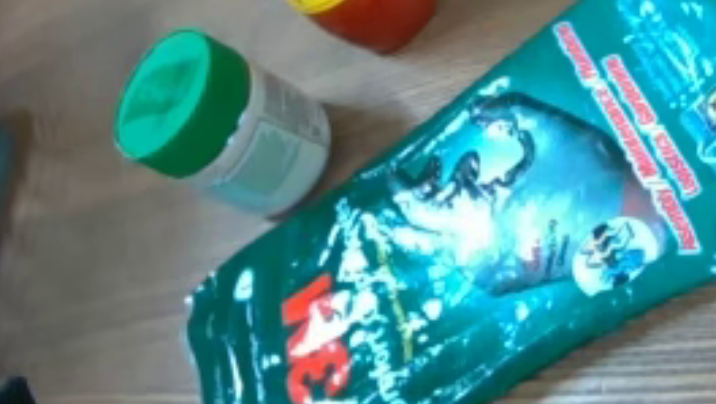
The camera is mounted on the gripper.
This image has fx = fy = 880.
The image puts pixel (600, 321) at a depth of 30 centimeters.
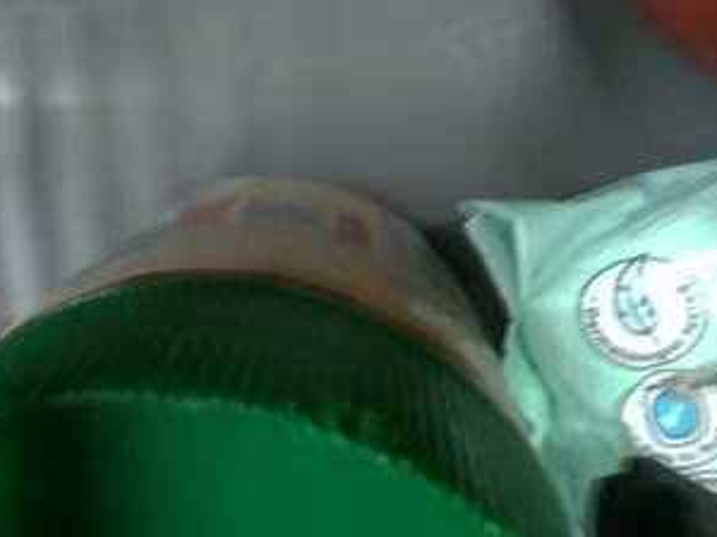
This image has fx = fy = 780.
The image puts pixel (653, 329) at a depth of 10 centimeters.
